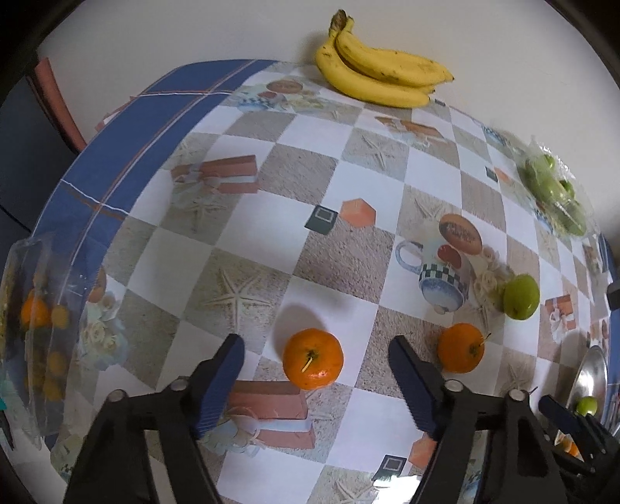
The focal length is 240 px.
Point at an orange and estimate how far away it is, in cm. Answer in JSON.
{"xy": [313, 359], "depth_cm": 12.5}
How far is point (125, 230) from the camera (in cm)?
17.5
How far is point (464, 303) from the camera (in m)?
0.172
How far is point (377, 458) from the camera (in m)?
0.129
